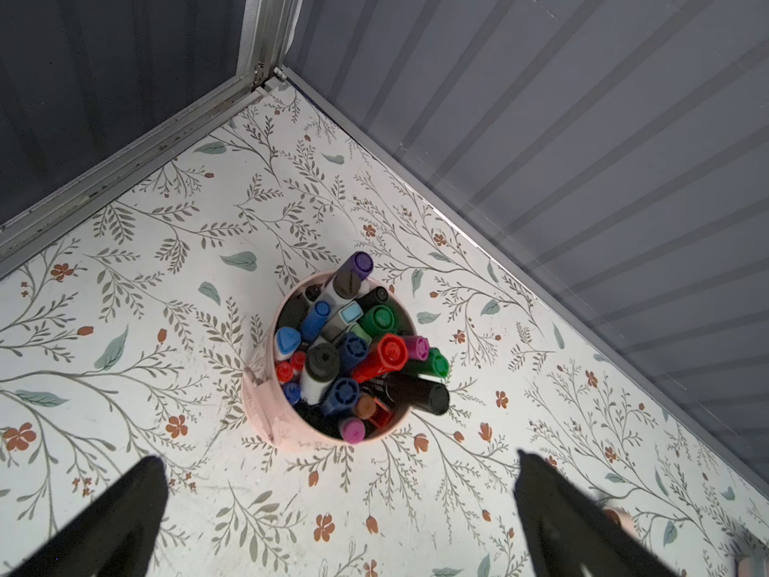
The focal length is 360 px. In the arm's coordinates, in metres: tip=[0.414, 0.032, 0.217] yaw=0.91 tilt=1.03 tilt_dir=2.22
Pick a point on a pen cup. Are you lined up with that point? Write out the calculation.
Pen cup: pixel (293, 427)
Spot straight below the gripper: (228, 478)
Error right in the picture ≈ 0.016 m
Error up in the picture ≈ 0.021 m
Picture right, in the arm's axes = (cos(yaw), sin(yaw)) = (cos(0.91), sin(0.91)) = (0.614, 0.790)
Picture up, in the arm's axes = (-sin(yaw), cos(yaw)) = (-0.790, 0.614)
Move = error right * picture right + error up * picture up = 0.016 * (0.614, 0.790) + 0.021 * (-0.790, 0.614) = (-0.007, 0.026) m
New position = tip + move = (0.414, 0.032) + (-0.007, 0.026) = (0.407, 0.058) m
Length of the move = sqrt((-0.007)^2 + 0.026^2) = 0.027 m
Lined up (within 0.02 m)? 0.027 >= 0.02, so no
